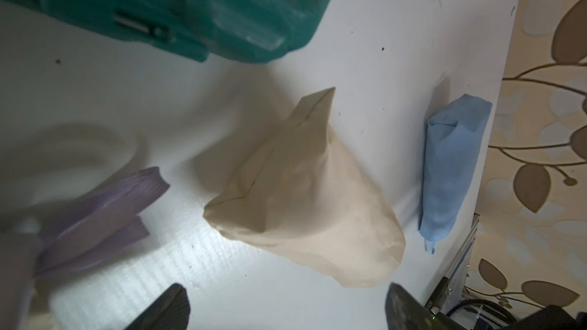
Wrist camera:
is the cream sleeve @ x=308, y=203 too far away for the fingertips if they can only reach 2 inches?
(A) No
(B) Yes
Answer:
(A) No
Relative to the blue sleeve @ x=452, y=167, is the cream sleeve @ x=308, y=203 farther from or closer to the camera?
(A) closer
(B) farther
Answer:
(A) closer
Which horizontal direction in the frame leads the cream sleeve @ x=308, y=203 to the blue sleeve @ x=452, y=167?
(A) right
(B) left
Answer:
(A) right
